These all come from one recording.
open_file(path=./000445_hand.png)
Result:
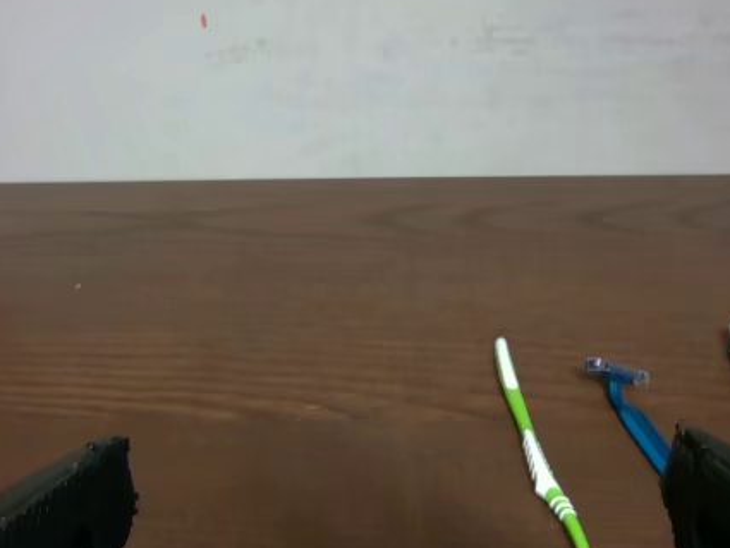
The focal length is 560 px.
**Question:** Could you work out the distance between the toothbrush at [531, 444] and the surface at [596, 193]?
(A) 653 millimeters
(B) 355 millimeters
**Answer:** (B)

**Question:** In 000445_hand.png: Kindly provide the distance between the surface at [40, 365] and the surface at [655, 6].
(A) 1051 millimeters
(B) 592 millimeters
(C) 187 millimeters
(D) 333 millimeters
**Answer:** (B)

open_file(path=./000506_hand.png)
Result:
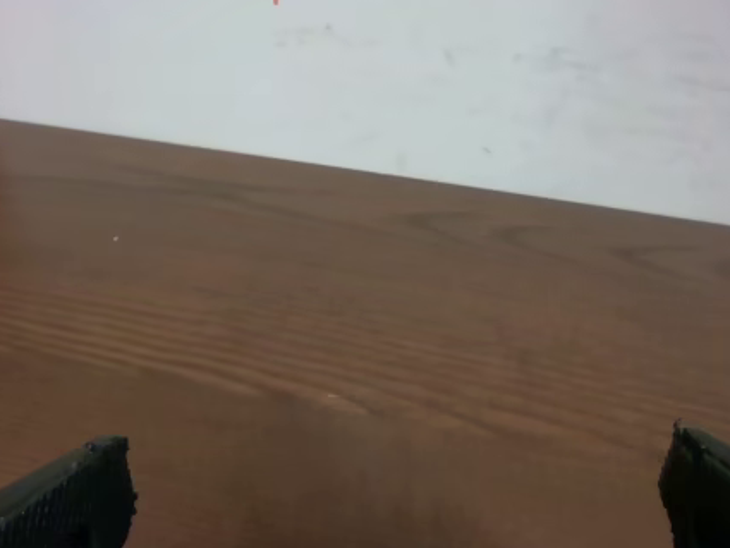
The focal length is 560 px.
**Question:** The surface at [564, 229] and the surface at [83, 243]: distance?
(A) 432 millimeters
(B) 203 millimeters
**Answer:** (A)

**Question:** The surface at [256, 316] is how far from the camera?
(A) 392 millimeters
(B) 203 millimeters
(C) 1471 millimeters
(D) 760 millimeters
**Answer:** (A)

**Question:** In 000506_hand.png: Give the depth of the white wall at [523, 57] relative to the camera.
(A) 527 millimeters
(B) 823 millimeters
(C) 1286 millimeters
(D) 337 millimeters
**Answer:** (A)

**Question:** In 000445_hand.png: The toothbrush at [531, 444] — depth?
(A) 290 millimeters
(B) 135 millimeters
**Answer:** (A)

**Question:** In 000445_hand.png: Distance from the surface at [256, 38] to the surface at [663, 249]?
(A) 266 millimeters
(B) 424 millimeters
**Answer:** (B)

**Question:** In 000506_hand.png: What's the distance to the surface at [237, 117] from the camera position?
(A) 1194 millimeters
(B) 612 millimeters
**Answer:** (B)

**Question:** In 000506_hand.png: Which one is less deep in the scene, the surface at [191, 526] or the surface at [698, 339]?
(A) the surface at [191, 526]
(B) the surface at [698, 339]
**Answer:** (A)

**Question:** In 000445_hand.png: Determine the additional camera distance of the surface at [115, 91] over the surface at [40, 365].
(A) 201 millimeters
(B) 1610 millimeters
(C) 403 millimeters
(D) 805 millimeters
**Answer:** (A)

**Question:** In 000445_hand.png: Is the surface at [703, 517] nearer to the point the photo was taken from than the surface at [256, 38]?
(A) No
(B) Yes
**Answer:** (B)

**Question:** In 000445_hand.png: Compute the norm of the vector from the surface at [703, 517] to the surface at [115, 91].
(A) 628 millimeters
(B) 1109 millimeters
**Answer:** (A)

